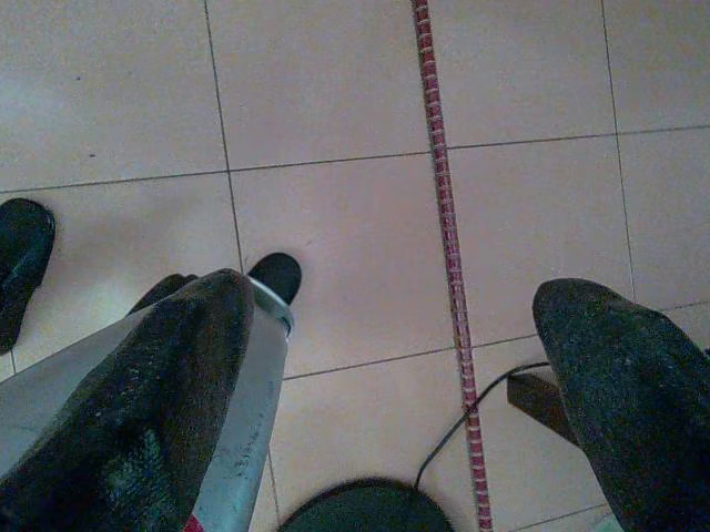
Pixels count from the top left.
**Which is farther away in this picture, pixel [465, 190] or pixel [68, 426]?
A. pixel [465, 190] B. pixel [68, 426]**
A

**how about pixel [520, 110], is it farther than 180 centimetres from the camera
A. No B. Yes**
A

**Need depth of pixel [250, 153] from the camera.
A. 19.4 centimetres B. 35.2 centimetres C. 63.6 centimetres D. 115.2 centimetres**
C

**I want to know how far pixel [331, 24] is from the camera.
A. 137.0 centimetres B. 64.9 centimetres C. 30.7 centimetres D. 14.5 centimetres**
B

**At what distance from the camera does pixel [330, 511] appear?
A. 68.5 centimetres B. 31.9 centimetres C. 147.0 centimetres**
A

